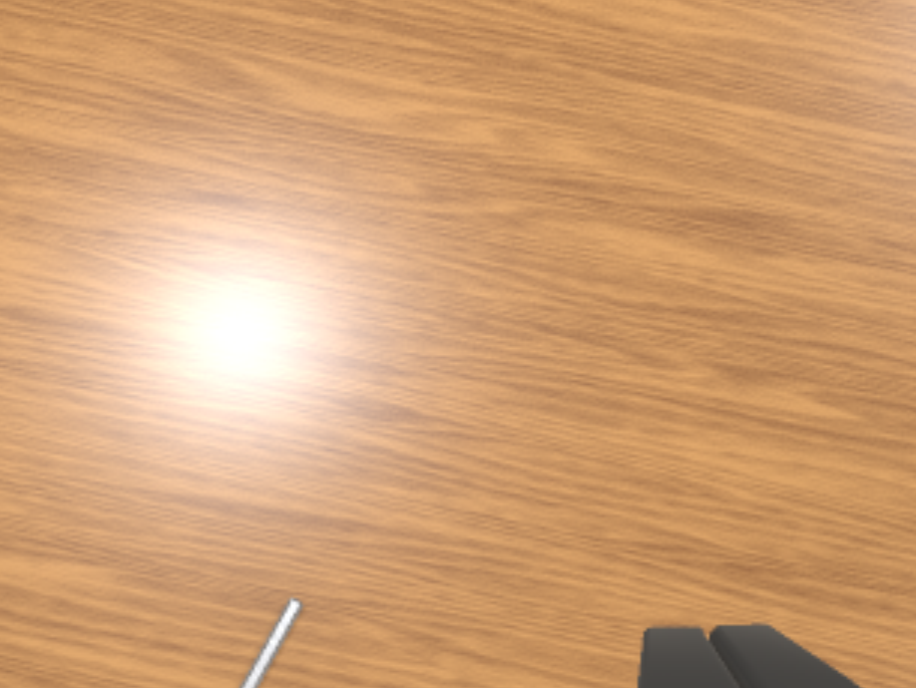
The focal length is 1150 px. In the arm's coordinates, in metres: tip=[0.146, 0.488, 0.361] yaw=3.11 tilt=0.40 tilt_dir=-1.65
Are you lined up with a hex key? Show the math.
Hex key: at (258, 674)
Spot straight below the gripper: (509, 520)
Gap right in the picture ~ -0.080 m
Gap up in the picture ~ -0.045 m
Picture right, in the arm's axes = (cos(yaw), sin(yaw)) = (cos(3.11), sin(3.11)) = (-1.000, 0.032)
Picture up, in the arm's axes = (-sin(yaw), cos(yaw)) = (-0.032, -1.000)
Move = gap right * picture right + gap up * picture up = -0.080 * (-1.000, 0.032) + (-0.045) * (-0.032, -1.000) = (0.081, 0.042) m
New position = tip + move = (0.146, 0.488) + (0.081, 0.042) = (0.227, 0.530) m
Distance to move = sqrt(0.081**2 + 0.042**2) = 0.091 m
Lined up (within 0.02 m)? 0.091 >= 0.02, so no
